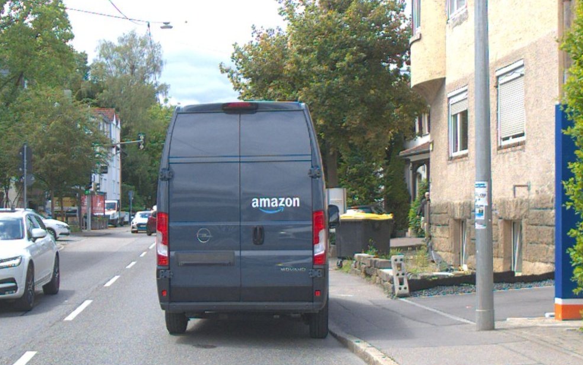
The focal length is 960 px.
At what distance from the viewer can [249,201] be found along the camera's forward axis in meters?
10.9

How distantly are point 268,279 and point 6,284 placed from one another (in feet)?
16.8

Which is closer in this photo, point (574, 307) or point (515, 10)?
point (574, 307)

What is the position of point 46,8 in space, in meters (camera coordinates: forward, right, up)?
(63.15, -16.37, 11.10)

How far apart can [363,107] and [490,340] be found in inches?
855

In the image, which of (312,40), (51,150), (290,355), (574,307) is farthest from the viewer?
(51,150)

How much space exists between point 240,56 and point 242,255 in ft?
64.2

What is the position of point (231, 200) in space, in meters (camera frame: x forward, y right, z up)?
(10.94, -0.69, -0.19)

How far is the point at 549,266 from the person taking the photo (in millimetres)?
17769

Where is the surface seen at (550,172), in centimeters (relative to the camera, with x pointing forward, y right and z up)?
(1785, 466, 18)

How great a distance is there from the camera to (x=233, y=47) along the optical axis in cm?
2997

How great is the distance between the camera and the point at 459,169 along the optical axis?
23334 millimetres

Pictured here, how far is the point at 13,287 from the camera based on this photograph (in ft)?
46.3

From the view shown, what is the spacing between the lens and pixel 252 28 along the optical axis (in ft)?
100

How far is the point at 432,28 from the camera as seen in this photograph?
2466cm

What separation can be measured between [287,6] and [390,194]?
1660 centimetres

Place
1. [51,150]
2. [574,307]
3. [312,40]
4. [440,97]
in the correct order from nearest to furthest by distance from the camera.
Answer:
[574,307]
[440,97]
[312,40]
[51,150]

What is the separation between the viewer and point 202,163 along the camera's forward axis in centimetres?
1099

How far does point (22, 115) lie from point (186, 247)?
50.1 metres

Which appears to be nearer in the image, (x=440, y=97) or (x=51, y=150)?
(x=440, y=97)

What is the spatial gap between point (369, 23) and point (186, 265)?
63.9 ft

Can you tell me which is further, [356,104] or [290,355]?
[356,104]

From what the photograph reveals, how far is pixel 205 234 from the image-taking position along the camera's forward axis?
1095 cm
